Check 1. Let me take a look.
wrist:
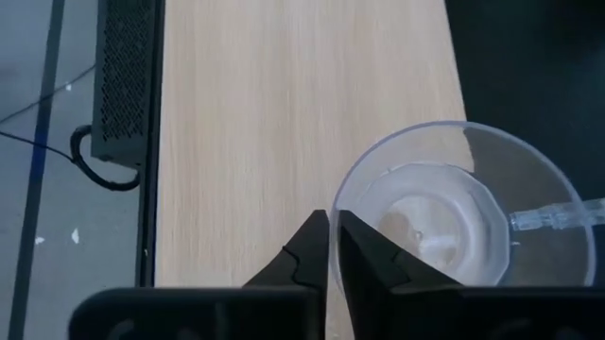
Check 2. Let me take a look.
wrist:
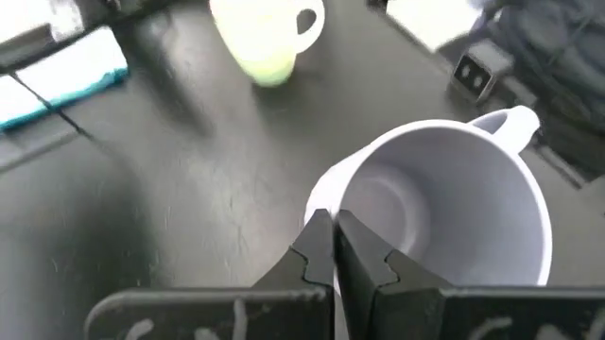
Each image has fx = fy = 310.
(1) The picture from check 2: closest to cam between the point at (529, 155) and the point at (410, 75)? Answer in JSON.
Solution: {"result": "point at (529, 155)"}
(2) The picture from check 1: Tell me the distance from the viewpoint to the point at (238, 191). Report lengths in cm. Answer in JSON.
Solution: {"result_cm": 18}
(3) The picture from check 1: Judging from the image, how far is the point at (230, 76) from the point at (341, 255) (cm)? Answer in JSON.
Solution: {"result_cm": 15}
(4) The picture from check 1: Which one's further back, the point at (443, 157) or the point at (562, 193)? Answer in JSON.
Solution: {"result": "point at (443, 157)"}
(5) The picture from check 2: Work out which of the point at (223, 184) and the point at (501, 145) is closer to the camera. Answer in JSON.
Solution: {"result": "point at (501, 145)"}
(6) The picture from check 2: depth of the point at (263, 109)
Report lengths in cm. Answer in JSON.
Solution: {"result_cm": 38}
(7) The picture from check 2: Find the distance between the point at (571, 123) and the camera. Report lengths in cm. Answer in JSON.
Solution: {"result_cm": 55}
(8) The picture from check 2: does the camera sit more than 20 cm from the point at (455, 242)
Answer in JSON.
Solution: {"result": false}
